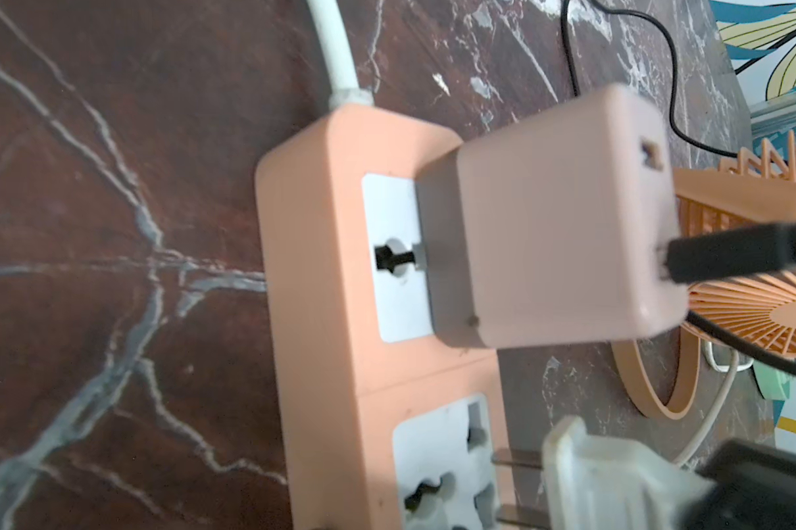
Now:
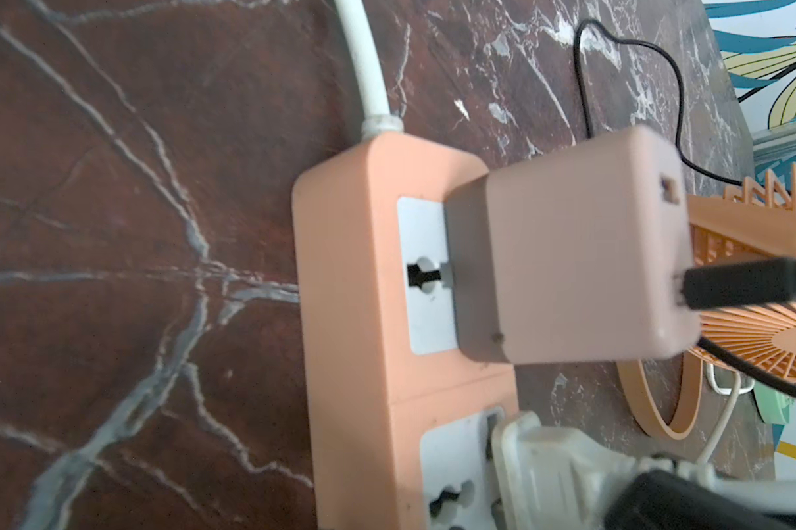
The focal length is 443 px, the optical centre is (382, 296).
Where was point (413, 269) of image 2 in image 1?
[383, 251]
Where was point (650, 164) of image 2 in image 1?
[629, 125]
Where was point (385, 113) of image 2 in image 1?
[353, 86]
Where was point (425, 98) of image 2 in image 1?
[401, 72]
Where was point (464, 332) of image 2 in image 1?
[440, 316]
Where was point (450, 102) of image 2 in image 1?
[429, 76]
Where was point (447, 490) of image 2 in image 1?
[424, 483]
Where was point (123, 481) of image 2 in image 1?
[72, 487]
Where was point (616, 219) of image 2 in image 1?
[592, 189]
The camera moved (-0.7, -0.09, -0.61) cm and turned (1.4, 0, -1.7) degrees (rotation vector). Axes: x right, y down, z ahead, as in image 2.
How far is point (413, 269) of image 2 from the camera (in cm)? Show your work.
Match in image 1: (383, 251)
Lens distortion: small
With the camera's turn undone = (383, 251) rotated by (-1.4, 0, 1.7) degrees = (384, 262)
Disparity in x = 384 − 413 = -29 px
Pixels from centre = 384 − 382 = 2 px
Depth = (focal length × move right − pixels from centre × move ahead) / disparity = (443 × (-0.7) − 2 × (-0.61)) / (-29) = (-310.1 − (-1.22)) / (-29) = -308.88 / (-29) = 10.7 cm
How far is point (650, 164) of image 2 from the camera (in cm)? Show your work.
Match in image 1: (629, 125)
Lens distortion: small, but non-square pixels can throw off triangulation
Depth ≈ 7.9 cm
